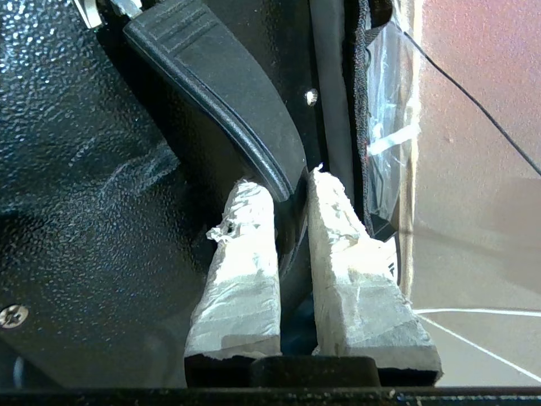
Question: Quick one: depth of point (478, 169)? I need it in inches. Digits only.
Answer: 17.2

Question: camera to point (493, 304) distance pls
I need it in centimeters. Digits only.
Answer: 54.9

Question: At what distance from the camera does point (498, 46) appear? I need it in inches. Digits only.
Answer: 13.7

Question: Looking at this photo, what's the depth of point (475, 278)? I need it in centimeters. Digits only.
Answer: 54.2

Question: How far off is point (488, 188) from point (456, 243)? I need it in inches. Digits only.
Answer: 4.6

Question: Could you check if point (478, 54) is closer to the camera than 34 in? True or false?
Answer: True.

